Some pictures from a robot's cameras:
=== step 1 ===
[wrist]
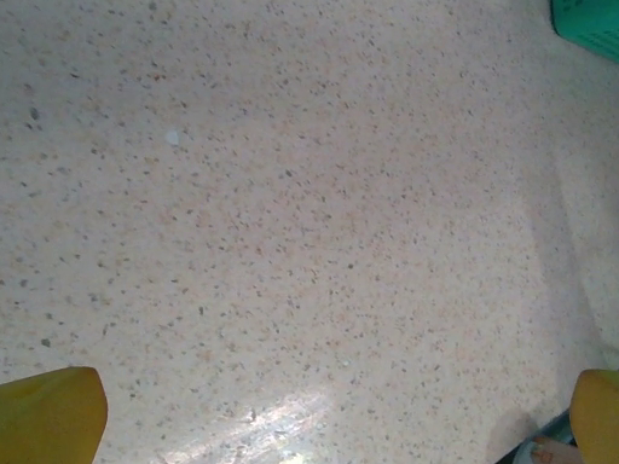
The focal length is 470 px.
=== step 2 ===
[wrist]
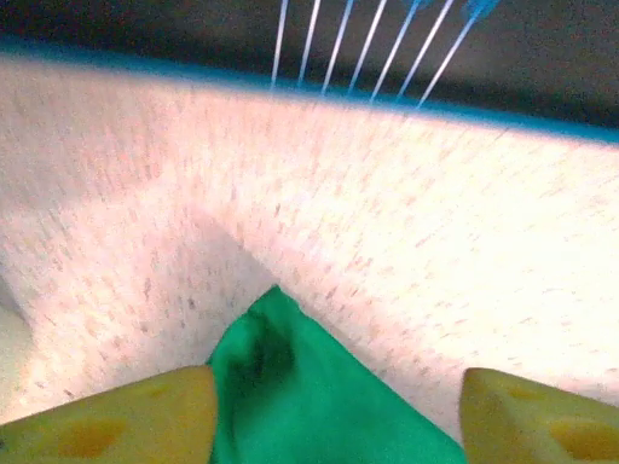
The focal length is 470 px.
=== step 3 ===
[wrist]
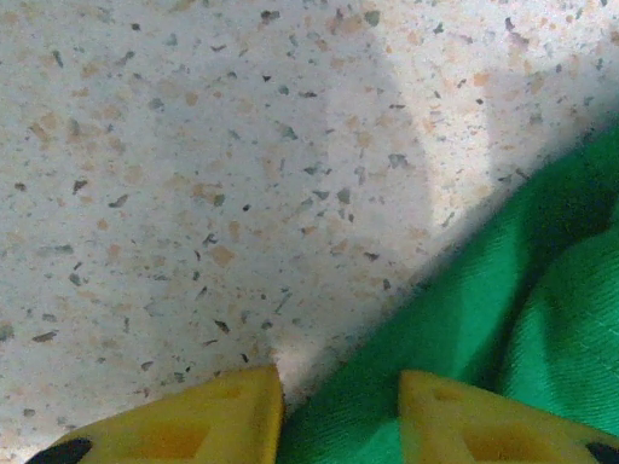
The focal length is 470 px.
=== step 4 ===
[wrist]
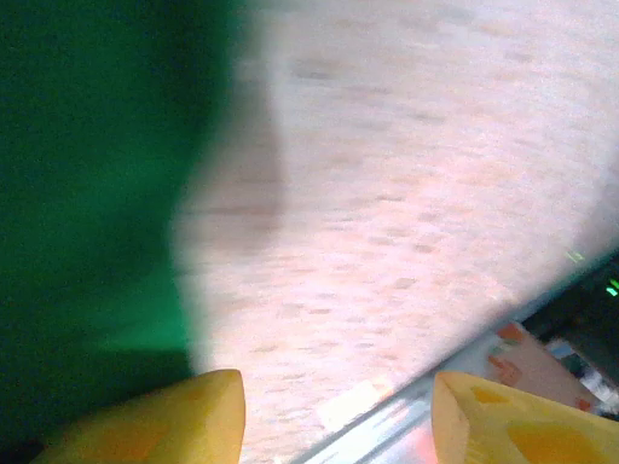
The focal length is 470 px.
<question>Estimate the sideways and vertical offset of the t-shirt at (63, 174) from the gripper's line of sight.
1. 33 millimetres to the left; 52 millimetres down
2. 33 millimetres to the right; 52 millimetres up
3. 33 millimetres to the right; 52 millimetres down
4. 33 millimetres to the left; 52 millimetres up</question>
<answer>4</answer>
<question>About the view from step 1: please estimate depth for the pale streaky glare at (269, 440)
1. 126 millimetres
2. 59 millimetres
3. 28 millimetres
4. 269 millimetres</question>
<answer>4</answer>
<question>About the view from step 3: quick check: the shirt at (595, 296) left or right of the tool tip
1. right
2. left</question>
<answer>1</answer>
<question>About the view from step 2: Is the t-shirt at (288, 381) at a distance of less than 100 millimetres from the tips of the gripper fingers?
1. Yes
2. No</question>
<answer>2</answer>
